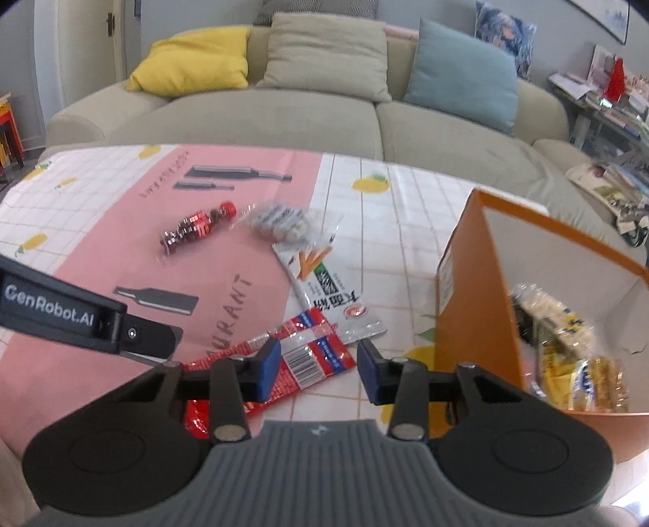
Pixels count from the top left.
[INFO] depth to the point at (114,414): 0.053 metres
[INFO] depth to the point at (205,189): 0.412 metres
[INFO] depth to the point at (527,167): 0.662 metres
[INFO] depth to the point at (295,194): 0.422 metres
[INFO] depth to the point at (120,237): 0.324 metres
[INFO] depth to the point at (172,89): 0.812 metres
